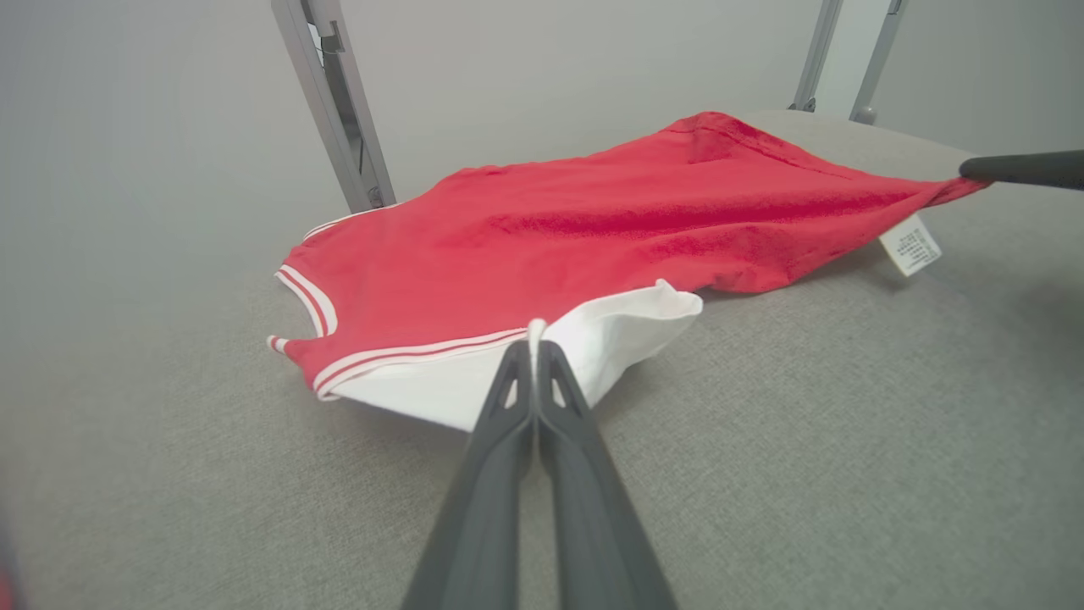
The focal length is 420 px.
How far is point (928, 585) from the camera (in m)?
0.144
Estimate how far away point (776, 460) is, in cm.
17.9
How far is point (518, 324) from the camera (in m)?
0.222
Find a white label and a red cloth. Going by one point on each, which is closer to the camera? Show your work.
White label: at (912, 248), depth ~ 23.4 cm
Red cloth: at (705, 206), depth ~ 28.0 cm
Compare the depths: 23.4 < 28.0
Closer to the camera: white label
